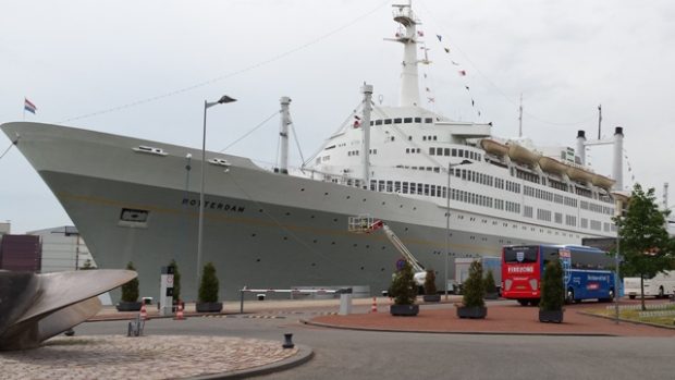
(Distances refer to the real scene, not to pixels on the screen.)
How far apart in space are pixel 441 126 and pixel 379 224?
11302mm

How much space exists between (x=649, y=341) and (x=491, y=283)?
2343 centimetres

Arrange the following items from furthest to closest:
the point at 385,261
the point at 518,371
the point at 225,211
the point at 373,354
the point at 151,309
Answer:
the point at 385,261
the point at 225,211
the point at 151,309
the point at 373,354
the point at 518,371

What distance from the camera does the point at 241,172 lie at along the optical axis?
2956cm

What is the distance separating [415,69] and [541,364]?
36639 mm

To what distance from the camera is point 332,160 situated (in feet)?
145

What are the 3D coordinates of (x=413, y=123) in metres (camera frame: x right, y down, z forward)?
(4.80, -4.21, 43.97)

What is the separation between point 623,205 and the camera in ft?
210

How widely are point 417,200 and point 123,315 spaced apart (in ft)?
66.3

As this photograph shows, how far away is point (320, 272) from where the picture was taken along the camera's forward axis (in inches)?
1328

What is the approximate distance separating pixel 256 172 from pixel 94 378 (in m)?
21.9

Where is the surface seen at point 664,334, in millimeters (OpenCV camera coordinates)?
(8358, 3699, 17703)

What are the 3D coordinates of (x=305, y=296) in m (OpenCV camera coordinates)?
(-1.53, 5.08, 33.00)

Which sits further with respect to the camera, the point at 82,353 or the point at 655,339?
the point at 655,339

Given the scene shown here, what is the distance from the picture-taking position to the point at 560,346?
44.2ft

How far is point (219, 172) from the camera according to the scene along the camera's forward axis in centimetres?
2908

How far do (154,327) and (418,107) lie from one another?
3032 centimetres

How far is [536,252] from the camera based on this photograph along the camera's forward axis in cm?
2959

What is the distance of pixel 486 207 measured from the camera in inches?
1754

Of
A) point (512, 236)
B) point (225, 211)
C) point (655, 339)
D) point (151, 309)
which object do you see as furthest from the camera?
point (512, 236)

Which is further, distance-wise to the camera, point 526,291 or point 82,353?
point 526,291

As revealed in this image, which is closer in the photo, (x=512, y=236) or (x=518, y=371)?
(x=518, y=371)

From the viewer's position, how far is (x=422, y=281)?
1500 inches
